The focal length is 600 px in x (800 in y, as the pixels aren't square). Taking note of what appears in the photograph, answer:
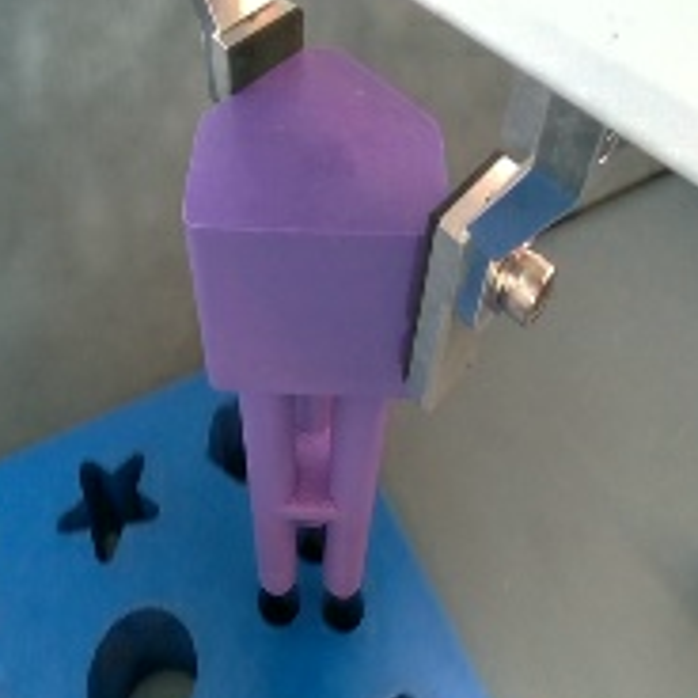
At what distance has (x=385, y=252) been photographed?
0.14m

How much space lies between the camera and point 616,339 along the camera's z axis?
0.42m

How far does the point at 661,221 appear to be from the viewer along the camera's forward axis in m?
0.49

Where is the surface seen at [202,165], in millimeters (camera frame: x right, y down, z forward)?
(-35, -33, 142)

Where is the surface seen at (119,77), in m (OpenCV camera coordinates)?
(-0.133, -0.118, 0.341)

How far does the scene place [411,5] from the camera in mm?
419

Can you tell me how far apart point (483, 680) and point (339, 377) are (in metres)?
0.18

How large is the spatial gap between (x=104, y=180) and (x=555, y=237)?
0.33 meters

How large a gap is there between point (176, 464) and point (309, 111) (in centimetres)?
16.8

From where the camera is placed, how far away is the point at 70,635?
228mm

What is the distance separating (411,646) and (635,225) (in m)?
0.36

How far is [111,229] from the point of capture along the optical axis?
0.34 metres

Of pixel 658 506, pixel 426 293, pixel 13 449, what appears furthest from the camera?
pixel 658 506

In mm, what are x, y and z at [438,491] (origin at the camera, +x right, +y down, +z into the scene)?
(50, 61, 339)

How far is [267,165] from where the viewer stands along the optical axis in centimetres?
14.4

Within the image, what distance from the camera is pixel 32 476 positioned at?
26.8 cm

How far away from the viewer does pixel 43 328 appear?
32.4 centimetres

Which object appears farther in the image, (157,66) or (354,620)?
(157,66)

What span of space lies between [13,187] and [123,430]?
12.6 centimetres

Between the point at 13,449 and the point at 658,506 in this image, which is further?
the point at 658,506

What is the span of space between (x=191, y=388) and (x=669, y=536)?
266 mm

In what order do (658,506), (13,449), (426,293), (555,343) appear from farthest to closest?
(555,343) > (658,506) > (13,449) > (426,293)

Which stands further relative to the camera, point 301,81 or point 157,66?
point 157,66
